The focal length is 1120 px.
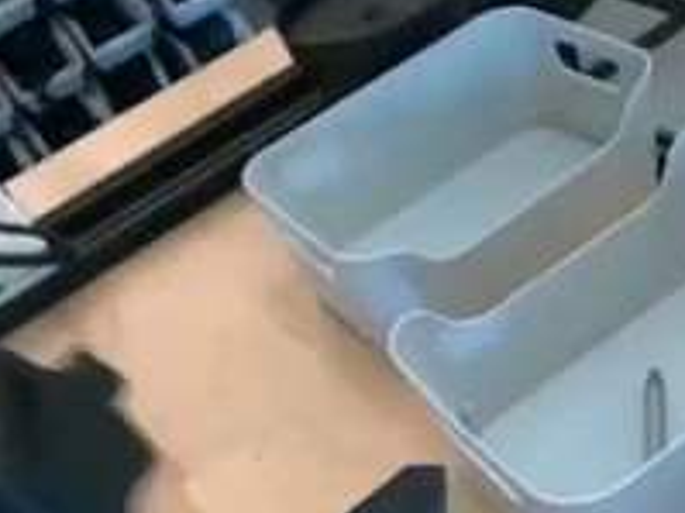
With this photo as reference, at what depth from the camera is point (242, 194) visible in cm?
74.5

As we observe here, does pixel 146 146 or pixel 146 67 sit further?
pixel 146 67

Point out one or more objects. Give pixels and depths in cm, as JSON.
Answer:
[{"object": "bins", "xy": [672, 394], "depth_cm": 48.5}]

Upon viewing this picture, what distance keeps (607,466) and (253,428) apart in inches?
7.37

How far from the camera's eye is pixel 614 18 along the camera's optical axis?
2434 mm

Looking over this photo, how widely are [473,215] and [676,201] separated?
147mm

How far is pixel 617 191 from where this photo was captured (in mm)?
568

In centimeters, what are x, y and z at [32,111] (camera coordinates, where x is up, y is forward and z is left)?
(28.7, 234.8, 61.1)

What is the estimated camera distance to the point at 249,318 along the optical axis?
2.102 feet

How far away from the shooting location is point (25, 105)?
91.61 inches

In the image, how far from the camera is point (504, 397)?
509 mm

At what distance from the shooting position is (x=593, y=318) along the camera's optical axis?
0.516 meters

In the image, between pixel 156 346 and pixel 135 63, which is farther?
pixel 135 63

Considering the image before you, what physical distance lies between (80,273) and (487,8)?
0.988ft

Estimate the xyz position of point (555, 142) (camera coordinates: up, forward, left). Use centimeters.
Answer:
(6.7, 65.8, -12.8)

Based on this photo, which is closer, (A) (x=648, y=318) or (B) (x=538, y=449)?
(B) (x=538, y=449)

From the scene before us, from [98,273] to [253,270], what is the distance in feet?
0.370

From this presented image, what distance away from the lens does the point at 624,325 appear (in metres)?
0.525
